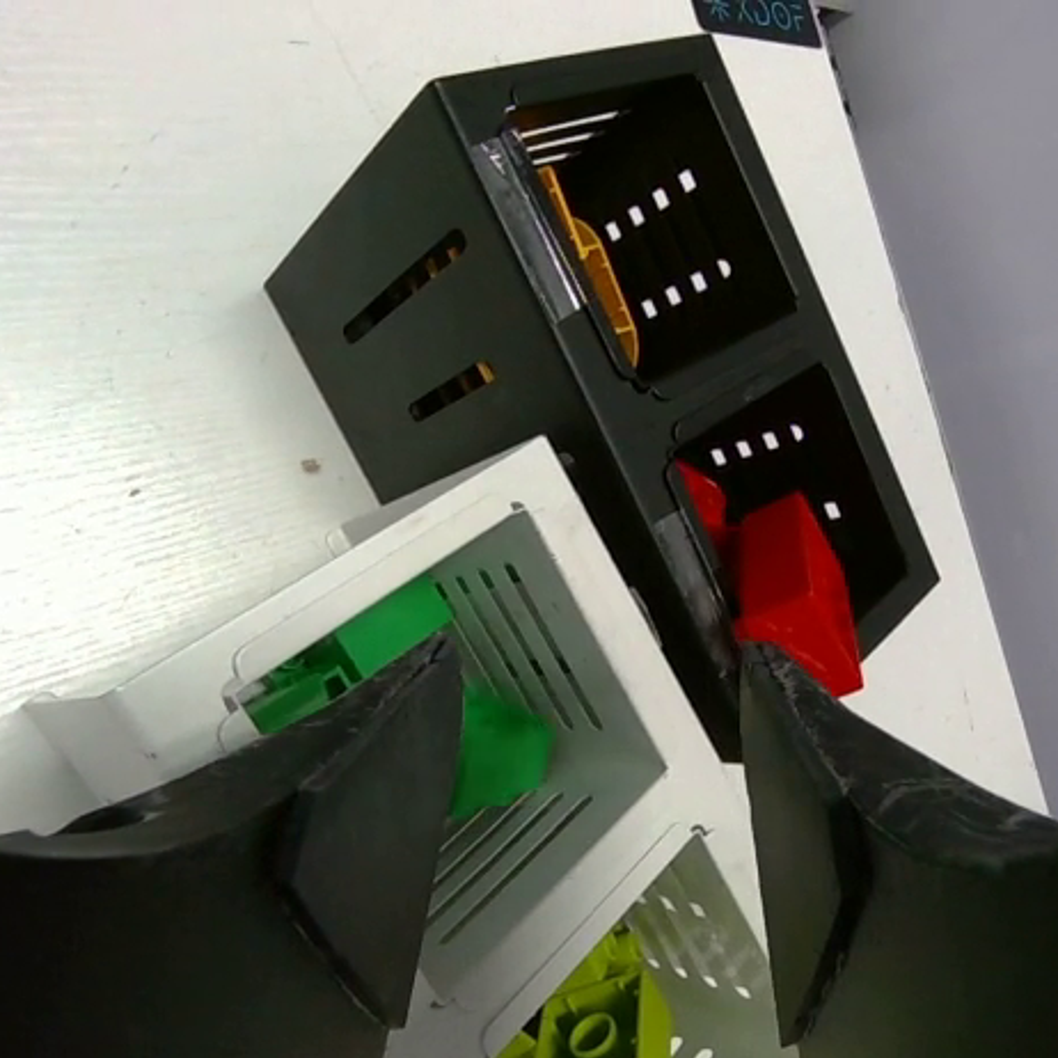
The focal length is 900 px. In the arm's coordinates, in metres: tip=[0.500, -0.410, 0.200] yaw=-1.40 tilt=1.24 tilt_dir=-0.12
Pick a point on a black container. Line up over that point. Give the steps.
Black container: at (447, 310)
Where the gripper would land: (252, 716)
Offset right in the image ≈ 0.009 m
Offset up in the image ≈ 0.103 m
Image right, in the arm's axes = (cos(yaw), sin(yaw)) = (cos(-1.40), sin(-1.40)) = (0.170, -0.985)
Image up, in the arm's axes = (-sin(yaw), cos(yaw)) = (0.985, 0.170)
Move = offset right × image right + offset up × image up = 0.009 × (0.170, -0.985) + 0.103 × (0.985, 0.170) = (0.103, 0.009) m
New position = tip + move = (0.500, -0.410) + (0.103, 0.009) = (0.603, -0.401) m
Distance to move = √(0.103² + 0.009²) = 0.103 m
Already lined up (within 0.02 m)? 0.103 ≥ 0.02, so no
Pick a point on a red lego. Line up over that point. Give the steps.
Red lego: at (793, 585)
Where the gripper would land: (252, 716)
Offset right in the image ≈ 0.082 m
Offset up in the image ≈ 0.029 m
Image right, in the arm's axes = (cos(yaw), sin(yaw)) = (cos(-1.40), sin(-1.40)) = (0.170, -0.985)
Image up, in the arm's axes = (-sin(yaw), cos(yaw)) = (0.985, 0.170)
Move = offset right × image right + offset up × image up = 0.082 × (0.170, -0.985) + 0.029 × (0.985, 0.170) = (0.043, -0.076) m
New position = tip + move = (0.500, -0.410) + (0.043, -0.076) = (0.543, -0.486) m
Distance to move = √(0.043² + (-0.076)²) = 0.087 m
Already lined up (within 0.02 m)? 0.087 ≥ 0.02, so no
